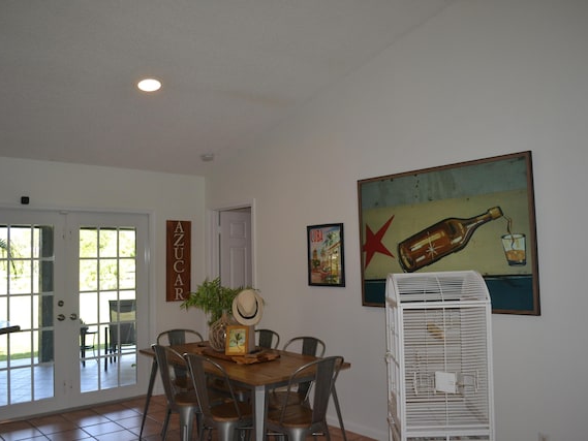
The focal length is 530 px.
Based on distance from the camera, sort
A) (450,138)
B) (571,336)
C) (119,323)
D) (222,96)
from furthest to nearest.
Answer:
(119,323) > (222,96) > (450,138) > (571,336)

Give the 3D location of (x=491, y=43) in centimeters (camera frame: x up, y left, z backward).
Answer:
(118, -131, -355)

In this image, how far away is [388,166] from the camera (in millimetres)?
4181

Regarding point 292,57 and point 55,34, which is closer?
point 55,34

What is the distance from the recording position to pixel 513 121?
135 inches

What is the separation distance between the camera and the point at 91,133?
4.76 m

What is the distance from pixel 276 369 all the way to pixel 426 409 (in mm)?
1019

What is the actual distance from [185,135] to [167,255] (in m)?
1.46

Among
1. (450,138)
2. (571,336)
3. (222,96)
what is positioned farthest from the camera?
(222,96)

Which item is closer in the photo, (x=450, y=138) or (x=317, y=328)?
(x=450, y=138)

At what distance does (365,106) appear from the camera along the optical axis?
4.39 metres

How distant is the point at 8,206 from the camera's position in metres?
4.93

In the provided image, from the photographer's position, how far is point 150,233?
5817 millimetres

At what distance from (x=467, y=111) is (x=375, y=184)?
2.97ft

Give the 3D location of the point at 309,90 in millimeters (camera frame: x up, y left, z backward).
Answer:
(1141, -136, -4687)

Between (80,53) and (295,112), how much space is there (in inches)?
79.4

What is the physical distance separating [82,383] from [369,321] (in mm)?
3013

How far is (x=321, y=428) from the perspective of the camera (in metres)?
3.28

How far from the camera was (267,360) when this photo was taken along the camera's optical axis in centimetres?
376

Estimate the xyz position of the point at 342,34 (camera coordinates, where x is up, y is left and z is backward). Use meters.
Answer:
(1.36, -0.36, -3.91)

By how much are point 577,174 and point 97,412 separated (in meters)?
4.60

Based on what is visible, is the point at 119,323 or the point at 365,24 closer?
the point at 365,24

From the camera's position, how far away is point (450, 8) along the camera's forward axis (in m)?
3.81
